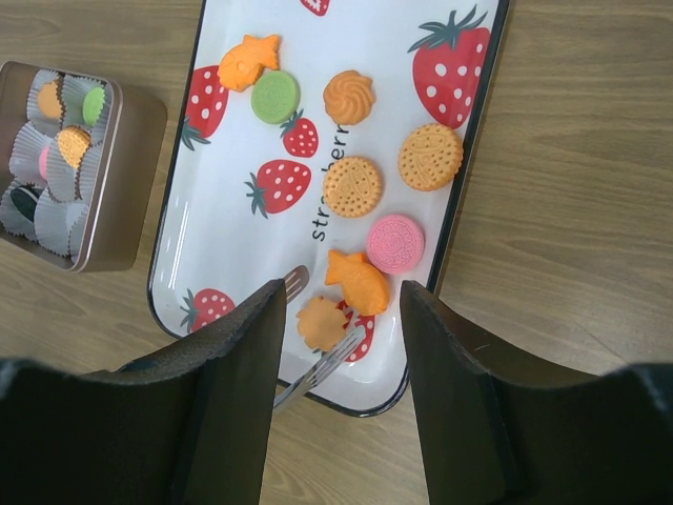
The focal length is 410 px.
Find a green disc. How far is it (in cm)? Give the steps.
Location: (277, 88)
Edges: (275, 72), (275, 123)
Size in pixels = 123 − 72 = 51 px
Actual size ≈ 4.3 cm
Distance from the camera = focal length × actual size / size in pixels = 410 × 4.3 / 51 = 34.6 cm
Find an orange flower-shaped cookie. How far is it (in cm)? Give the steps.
Location: (321, 326)
Edges: (305, 308), (339, 341)
Size in pixels = √((339 − 305)² + (341 − 308)²) = 47 px
Actual size ≈ 3.7 cm
Distance from the camera = focal length × actual size / size in pixels = 410 × 3.7 / 47 = 32.3 cm
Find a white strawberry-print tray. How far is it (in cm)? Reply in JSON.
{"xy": [223, 242], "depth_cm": 37.5}
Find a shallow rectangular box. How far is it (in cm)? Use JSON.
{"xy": [134, 136], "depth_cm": 37.9}
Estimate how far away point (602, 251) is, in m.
0.261
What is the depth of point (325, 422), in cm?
33.8
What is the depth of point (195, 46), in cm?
37.4
